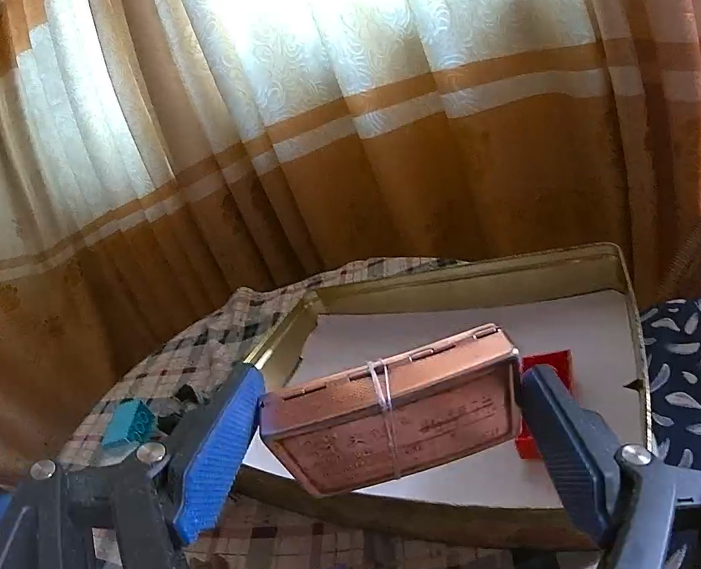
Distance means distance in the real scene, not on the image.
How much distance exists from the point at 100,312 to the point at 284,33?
1136 millimetres

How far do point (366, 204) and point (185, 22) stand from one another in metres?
0.48

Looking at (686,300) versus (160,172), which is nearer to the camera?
(686,300)

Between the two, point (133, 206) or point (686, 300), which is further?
point (133, 206)

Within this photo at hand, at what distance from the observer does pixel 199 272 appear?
36.40 inches

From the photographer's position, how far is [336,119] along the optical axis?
0.63 meters

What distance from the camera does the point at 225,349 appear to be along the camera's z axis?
475mm

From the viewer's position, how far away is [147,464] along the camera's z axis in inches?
2.90

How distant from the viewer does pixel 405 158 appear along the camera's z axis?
22.52 inches

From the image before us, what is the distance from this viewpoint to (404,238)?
63.3cm

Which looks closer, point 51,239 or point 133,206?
point 133,206

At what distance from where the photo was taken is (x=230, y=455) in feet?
0.31

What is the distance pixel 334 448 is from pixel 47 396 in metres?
1.30

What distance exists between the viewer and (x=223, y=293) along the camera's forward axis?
3.097 ft

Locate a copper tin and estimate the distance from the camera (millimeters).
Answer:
(397, 408), 105 millimeters

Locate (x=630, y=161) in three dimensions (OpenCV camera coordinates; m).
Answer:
(0.328, -0.143, 0.389)

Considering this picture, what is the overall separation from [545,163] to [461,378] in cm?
50.6

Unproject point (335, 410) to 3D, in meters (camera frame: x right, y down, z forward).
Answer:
(-0.004, 0.034, 0.107)
